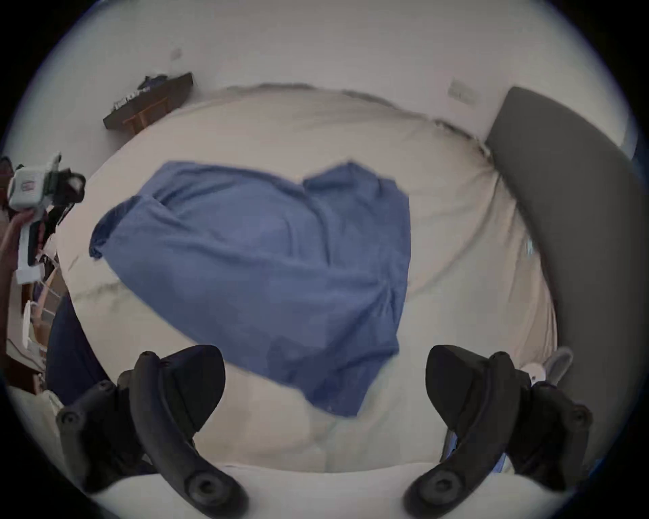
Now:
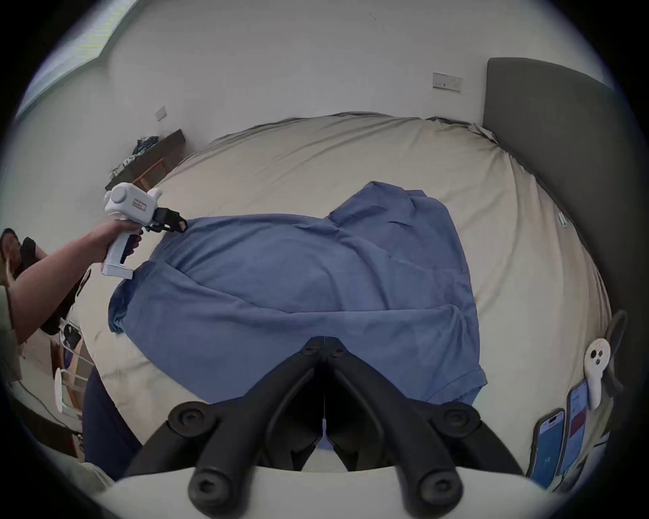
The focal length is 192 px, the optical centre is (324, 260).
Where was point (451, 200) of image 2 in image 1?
[419, 195]
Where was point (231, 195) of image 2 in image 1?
[224, 146]
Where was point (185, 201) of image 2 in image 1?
[180, 143]
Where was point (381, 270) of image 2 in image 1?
[332, 233]
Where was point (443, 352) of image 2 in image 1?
[366, 312]
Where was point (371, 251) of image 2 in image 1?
[329, 217]
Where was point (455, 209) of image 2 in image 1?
[418, 203]
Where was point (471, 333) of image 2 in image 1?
[396, 305]
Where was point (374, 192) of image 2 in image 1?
[348, 168]
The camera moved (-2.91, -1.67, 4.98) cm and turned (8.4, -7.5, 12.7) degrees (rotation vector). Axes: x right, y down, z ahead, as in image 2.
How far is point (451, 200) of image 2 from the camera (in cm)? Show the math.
Match in image 1: (419, 195)
Lens distortion: too large to triangulate
Depth by eye ≈ 32.8 cm
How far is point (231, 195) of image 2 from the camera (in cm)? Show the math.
Match in image 1: (224, 146)
Lens distortion: too large to triangulate
Depth by eye ≈ 46.7 cm
